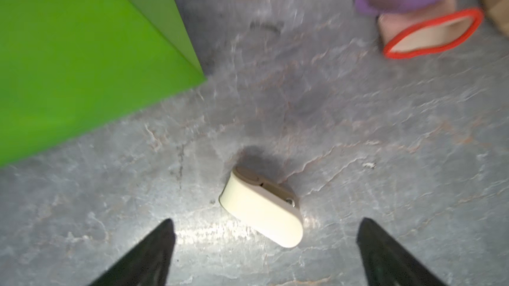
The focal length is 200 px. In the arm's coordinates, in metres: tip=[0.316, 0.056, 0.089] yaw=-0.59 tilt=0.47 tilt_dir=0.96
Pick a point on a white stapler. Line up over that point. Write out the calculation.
White stapler: pixel (253, 199)
Spot straight below the gripper: (266, 191)
Error right in the image ~ -0.009 m
Error up in the image ~ -0.004 m
Image right, in the arm's axes = (cos(yaw), sin(yaw)) = (cos(-0.59), sin(-0.59)) = (0.831, -0.556)
Image up, in the arm's axes = (-sin(yaw), cos(yaw)) = (0.556, 0.831)
Move = error right * image right + error up * image up = -0.009 * (0.831, -0.556) + (-0.004) * (0.556, 0.831) = (-0.010, 0.002) m
New position = tip + move = (0.316, 0.056) + (-0.010, 0.002) = (0.306, 0.058) m
Distance to move = sqrt((-0.010)**2 + 0.002**2) = 0.010 m
Lined up to begin with (within 0.02 m)? 0.010 < 0.02, so yes
